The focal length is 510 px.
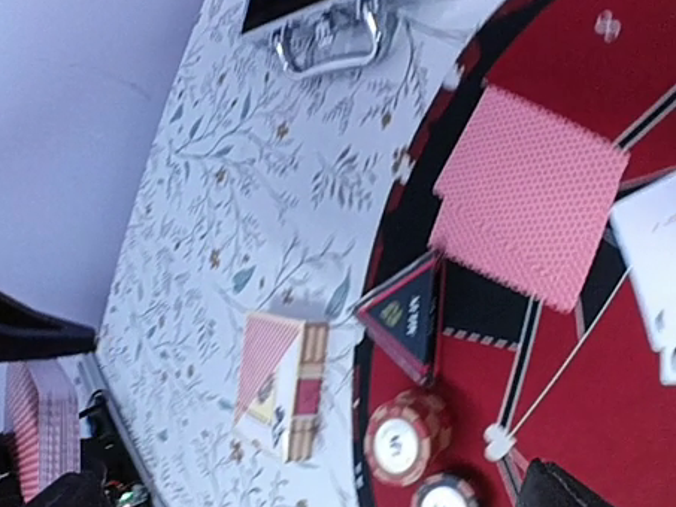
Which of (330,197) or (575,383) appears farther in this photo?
(330,197)

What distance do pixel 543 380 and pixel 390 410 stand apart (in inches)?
2.92

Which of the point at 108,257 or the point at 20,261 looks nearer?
the point at 20,261

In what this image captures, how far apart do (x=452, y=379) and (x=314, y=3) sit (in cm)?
25.5

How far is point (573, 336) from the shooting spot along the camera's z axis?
0.658 feet

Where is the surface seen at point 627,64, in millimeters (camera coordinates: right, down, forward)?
(131, -83, 193)

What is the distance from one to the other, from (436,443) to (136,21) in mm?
588

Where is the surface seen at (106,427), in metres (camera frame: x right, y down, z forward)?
(-0.279, 0.214, 0.552)

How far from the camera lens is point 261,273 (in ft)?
1.228

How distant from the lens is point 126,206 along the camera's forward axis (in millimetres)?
666

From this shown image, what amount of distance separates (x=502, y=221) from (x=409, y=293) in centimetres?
6.1

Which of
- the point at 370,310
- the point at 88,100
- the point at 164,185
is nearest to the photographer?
the point at 370,310

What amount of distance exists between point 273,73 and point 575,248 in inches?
11.47

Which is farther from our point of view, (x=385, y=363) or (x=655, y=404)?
(x=385, y=363)

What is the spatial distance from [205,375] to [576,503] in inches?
14.94

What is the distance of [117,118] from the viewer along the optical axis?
23.79 inches

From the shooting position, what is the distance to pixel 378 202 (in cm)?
29.8

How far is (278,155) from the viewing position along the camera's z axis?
38.1cm

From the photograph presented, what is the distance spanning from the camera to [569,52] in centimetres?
21.5

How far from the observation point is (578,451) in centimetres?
18.9

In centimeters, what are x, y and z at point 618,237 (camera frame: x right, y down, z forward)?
(11.7, -0.6, 19.1)

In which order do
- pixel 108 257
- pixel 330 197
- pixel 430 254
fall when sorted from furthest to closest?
pixel 108 257 → pixel 330 197 → pixel 430 254

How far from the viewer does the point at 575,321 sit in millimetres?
201
